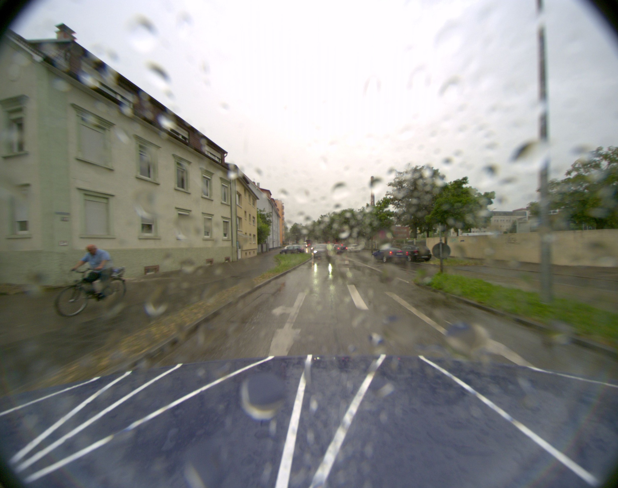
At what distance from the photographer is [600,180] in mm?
11328

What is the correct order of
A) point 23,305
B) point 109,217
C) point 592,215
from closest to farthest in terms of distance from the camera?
point 23,305 → point 109,217 → point 592,215

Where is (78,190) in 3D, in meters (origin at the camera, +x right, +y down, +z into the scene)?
(-10.07, -2.44, 9.41)

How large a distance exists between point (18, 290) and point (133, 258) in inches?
152

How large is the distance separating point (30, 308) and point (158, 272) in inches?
274

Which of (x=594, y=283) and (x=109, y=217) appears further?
(x=109, y=217)

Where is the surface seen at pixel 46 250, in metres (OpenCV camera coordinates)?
(-10.51, 0.17, 8.65)

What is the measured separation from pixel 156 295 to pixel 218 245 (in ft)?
39.0

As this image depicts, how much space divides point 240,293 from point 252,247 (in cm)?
2303

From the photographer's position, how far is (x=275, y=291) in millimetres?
7822

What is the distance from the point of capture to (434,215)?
15.6 meters

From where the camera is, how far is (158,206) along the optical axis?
13.3 m

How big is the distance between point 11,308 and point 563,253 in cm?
2329

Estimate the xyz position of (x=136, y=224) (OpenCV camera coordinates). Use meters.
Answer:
(-9.57, -1.22, 11.98)

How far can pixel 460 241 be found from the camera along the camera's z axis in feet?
62.9

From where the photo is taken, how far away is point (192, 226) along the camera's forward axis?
16.1 meters

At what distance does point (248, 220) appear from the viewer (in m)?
27.5

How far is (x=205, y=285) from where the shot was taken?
9.52 metres

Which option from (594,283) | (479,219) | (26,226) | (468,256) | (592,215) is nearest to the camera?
(594,283)

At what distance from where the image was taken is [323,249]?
2335 centimetres

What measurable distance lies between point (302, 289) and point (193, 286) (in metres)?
4.91

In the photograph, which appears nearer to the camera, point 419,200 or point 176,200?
point 176,200

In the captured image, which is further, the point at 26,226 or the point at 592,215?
the point at 592,215
